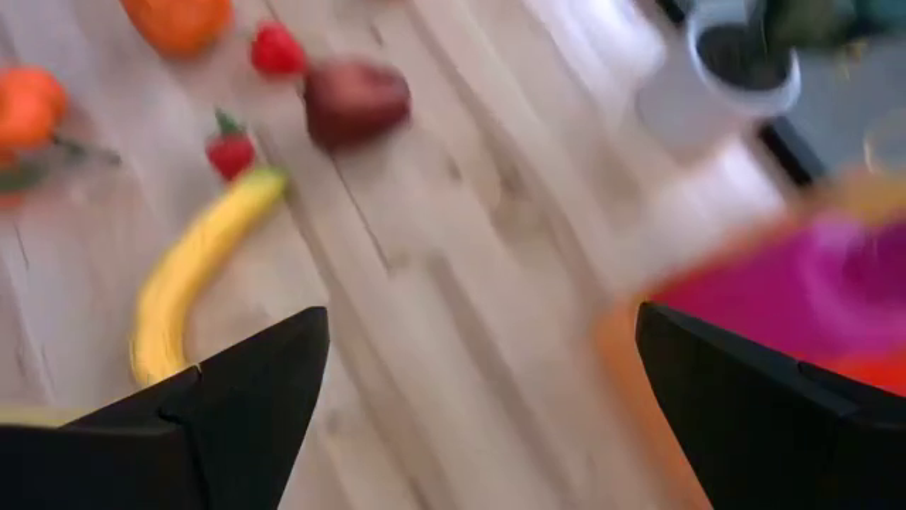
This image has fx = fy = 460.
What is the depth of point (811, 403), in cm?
6.3
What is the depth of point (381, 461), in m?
0.297
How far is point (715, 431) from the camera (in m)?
0.082
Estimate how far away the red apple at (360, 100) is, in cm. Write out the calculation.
Real span: about 7.3 cm
Edges: (305, 110), (409, 92)
Span in pixels = sqrt((409 - 305)^2 + (110 - 92)^2) = 106 px
Distance from the camera = focal length * real span / span in pixels = 460 * 7.3 / 106 = 31.7 cm
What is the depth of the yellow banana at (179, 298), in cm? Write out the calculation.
Real span: about 14.8 cm
Edges: (136, 377), (253, 168)
Span in pixels = sqrt((253 - 136)^2 + (377 - 168)^2) = 240 px
Distance from the camera = focal length * real span / span in pixels = 460 * 14.8 / 240 = 28.4 cm
